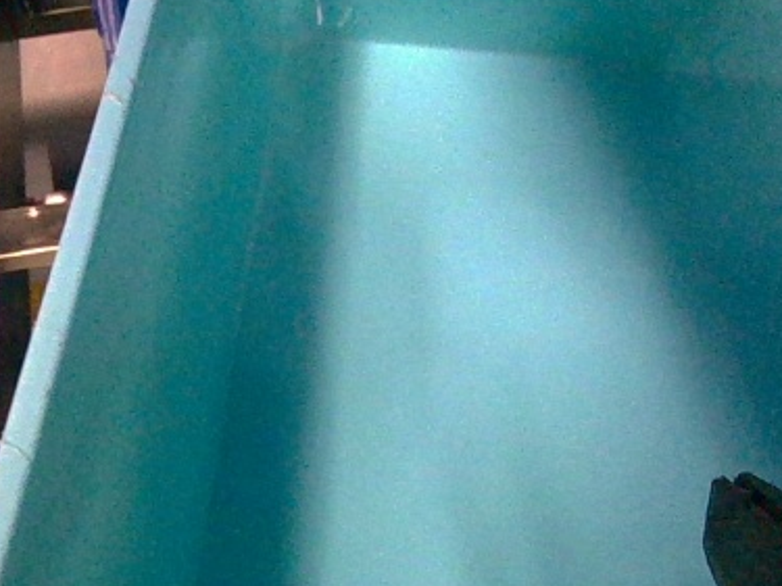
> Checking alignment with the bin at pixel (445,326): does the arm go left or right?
Right.
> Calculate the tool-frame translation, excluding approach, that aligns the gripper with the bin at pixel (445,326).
Right: 30 mm, down: 37 mm.
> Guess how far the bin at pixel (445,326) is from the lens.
Around 211 mm.
